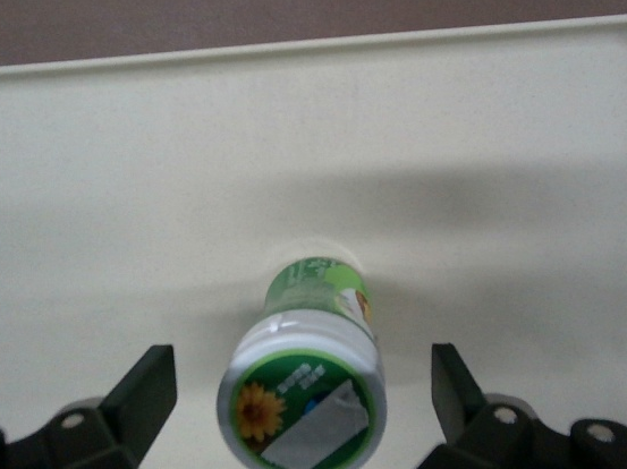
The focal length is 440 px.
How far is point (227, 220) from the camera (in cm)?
21.3
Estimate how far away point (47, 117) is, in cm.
20.7
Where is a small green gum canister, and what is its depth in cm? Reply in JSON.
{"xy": [301, 398], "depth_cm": 13.5}
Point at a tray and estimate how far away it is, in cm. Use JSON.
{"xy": [498, 171], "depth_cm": 20.5}
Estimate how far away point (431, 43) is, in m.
0.195
